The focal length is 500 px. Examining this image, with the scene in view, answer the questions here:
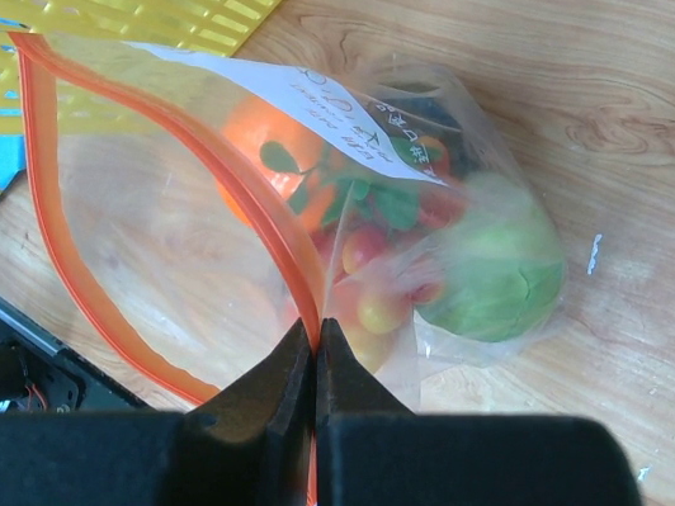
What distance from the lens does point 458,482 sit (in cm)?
3.0

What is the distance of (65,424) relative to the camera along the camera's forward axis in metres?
0.033

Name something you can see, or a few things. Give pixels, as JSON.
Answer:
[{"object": "orange zipper strip", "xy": [204, 155]}, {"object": "light-green ball", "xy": [495, 263]}]

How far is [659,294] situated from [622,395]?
66 mm

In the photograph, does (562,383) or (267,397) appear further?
(562,383)

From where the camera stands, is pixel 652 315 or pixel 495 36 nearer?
pixel 652 315

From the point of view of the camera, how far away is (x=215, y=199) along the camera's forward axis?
16.47 inches

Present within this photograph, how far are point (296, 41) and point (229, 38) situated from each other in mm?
49

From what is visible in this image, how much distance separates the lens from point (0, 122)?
29.0 cm

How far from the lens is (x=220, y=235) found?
1.377 feet

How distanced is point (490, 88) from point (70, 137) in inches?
15.62

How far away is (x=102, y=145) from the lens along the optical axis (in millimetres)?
468

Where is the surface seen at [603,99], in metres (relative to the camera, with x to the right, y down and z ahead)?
(0.158, -0.091, 0.293)

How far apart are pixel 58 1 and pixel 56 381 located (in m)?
0.408

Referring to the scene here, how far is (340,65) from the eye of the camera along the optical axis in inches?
14.19

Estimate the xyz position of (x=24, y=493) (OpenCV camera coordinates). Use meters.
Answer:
(-0.019, 0.015, 0.030)

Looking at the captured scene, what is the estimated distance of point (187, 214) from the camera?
1.418 ft

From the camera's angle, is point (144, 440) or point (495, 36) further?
point (495, 36)
